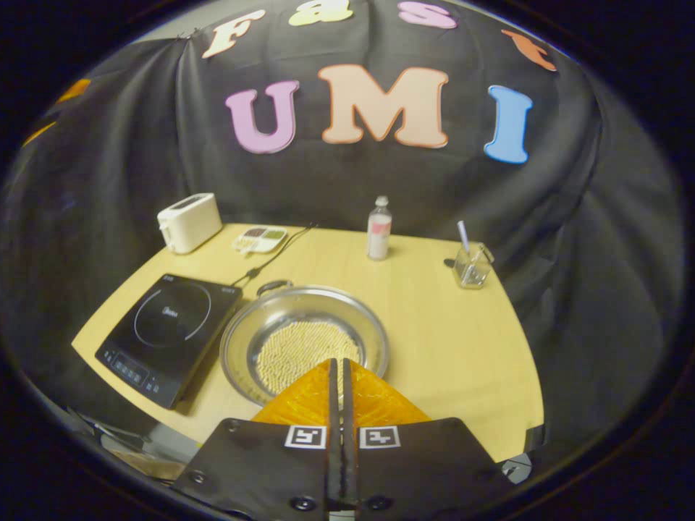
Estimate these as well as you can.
how much farther the surface at (509,205) is than the surface at (265,344):
268 mm.
sensor-to-surface at (227,242) distance:
736 mm.
the surface at (431,357) depth (from camera):
375 mm.
the surface at (170,365) distance from lens:
253 mm.
the surface at (382,343) depth (from camera):
348 mm.
real distance the surface at (170,365) to the surface at (440,363):
467 mm.
the surface at (440,363) distance from viewpoint:
361 mm.
